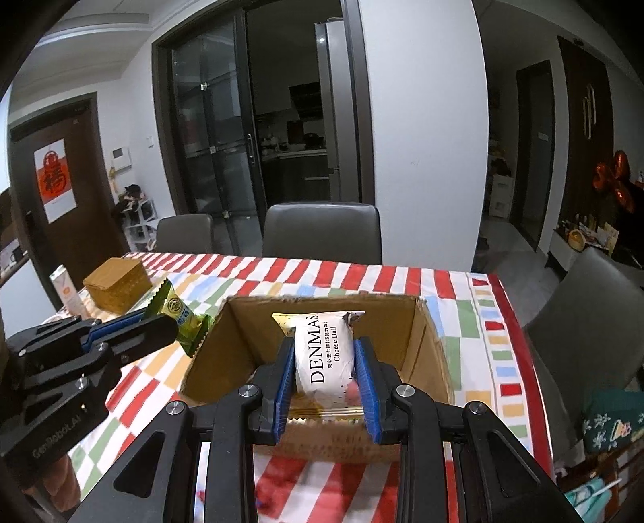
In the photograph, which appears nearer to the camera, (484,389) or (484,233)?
(484,389)

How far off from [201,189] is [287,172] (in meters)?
1.853

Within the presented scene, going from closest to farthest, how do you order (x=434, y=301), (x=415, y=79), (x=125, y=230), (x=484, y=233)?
(x=434, y=301) → (x=415, y=79) → (x=125, y=230) → (x=484, y=233)

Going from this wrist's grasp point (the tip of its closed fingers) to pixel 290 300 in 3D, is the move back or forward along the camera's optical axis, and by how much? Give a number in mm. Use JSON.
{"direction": "forward", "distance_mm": 149}

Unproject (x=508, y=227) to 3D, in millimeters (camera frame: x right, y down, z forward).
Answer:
(2306, -632, 2475)

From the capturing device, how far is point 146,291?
59.8 centimetres

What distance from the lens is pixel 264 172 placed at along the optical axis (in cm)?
151.0

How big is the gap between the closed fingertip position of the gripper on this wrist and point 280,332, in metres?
0.189

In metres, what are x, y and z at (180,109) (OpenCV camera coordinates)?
(-1.088, -1.263, 1.311)

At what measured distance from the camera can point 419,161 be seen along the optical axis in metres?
1.070

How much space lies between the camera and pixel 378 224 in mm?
690

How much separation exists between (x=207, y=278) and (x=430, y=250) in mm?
1160

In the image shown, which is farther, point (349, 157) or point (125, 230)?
point (125, 230)

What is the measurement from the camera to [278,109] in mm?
2912

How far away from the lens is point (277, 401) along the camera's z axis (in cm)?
7.4

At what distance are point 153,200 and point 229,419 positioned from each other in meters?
2.330

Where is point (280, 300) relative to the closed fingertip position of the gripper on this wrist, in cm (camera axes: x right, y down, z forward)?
(-5.2, -1.0, 15.0)

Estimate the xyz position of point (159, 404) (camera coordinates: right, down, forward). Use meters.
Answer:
(-0.276, 0.212, 0.305)

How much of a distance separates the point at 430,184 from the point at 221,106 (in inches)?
55.18

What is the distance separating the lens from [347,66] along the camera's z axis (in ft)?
3.139

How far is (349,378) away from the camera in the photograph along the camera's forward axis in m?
0.101

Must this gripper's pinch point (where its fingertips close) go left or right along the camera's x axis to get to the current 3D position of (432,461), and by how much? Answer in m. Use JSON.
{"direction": "right", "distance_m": 0.026}

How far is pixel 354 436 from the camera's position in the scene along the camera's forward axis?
16.0 centimetres

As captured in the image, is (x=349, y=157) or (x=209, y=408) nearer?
(x=209, y=408)

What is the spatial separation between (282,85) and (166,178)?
7.488 feet

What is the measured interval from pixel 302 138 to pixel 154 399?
12.071 ft

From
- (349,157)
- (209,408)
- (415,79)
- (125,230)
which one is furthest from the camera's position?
(125,230)
